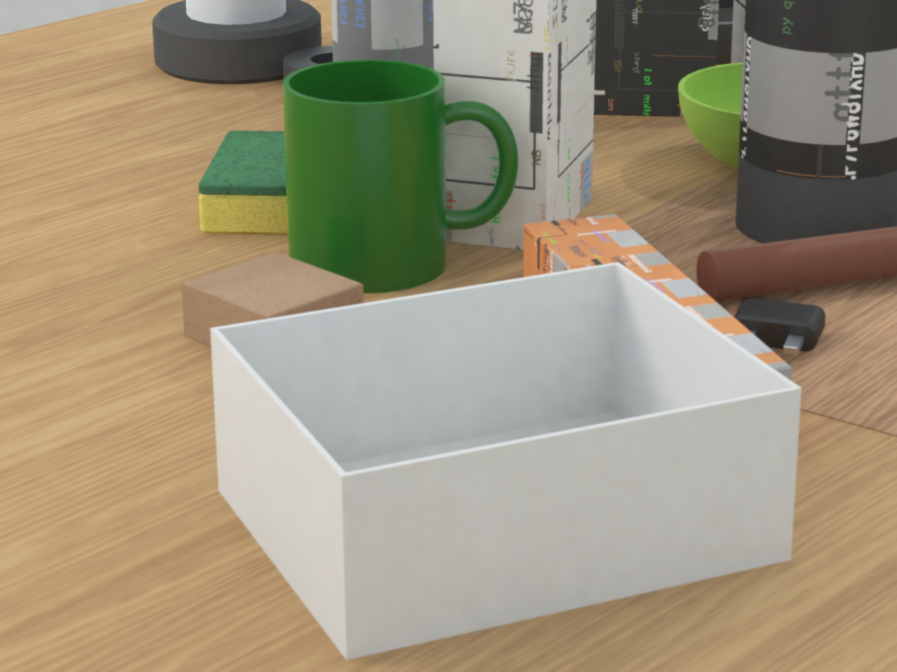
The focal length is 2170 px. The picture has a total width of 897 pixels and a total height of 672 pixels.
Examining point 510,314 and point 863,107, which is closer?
point 510,314

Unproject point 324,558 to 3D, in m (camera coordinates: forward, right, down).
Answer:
(0.752, -0.043, 0.077)

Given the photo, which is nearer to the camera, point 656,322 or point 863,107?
point 656,322

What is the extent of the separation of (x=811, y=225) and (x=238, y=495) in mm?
395

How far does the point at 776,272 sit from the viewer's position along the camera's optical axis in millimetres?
1045

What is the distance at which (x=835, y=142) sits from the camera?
1091 millimetres

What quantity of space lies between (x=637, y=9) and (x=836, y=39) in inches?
10.42

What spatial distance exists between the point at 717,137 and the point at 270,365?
43.2cm

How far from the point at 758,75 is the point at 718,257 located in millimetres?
117

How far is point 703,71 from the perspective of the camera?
127.0 cm

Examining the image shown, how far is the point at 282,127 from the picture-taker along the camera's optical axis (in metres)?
1.33

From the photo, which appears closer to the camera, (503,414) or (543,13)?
(503,414)

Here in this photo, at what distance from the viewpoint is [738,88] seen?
1286mm

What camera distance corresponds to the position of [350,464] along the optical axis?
0.88 m

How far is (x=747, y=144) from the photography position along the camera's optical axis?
1.12 meters

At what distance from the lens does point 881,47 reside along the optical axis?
1076mm

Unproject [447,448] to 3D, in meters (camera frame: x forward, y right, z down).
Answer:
(0.896, 0.000, 0.046)
